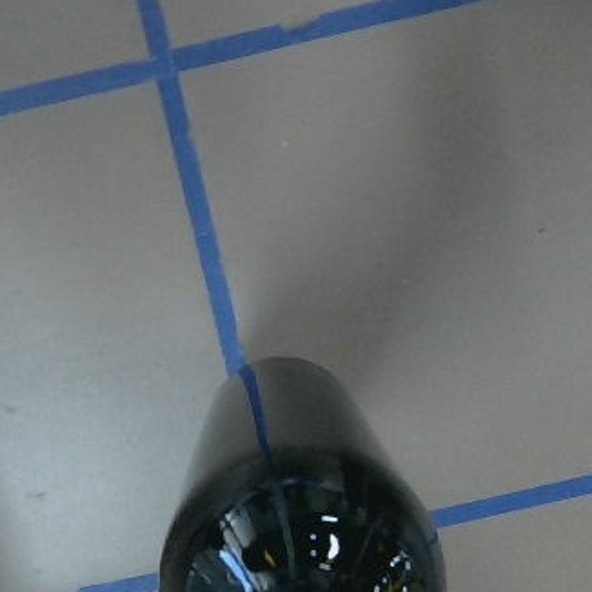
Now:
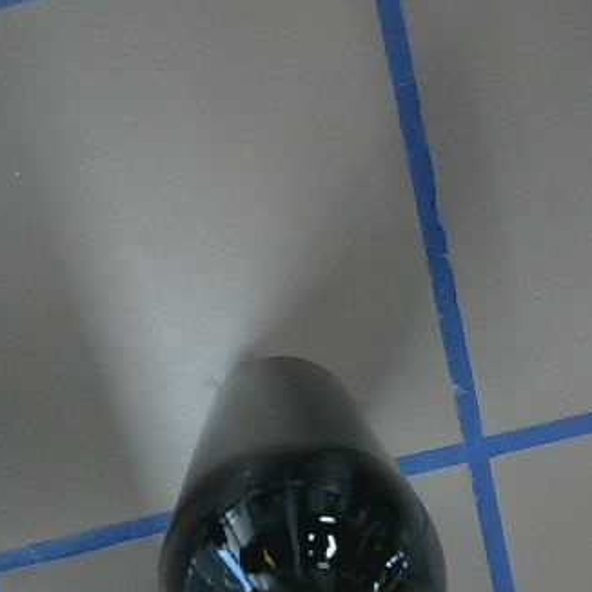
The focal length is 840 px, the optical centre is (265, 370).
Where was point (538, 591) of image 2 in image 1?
out of view
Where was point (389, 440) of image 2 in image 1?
hidden
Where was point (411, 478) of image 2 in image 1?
hidden
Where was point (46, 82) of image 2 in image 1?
out of view
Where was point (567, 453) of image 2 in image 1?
hidden
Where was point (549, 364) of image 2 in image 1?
hidden
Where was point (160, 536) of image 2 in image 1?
out of view
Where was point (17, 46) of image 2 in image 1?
out of view
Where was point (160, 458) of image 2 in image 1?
out of view
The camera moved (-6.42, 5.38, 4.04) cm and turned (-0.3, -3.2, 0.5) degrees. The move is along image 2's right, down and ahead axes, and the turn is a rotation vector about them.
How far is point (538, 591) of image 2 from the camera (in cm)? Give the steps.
In image 1: out of view, so can't triangulate
Depth: about 39.9 cm
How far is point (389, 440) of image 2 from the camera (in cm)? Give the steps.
In image 1: hidden, so can't triangulate
Depth: about 38.3 cm
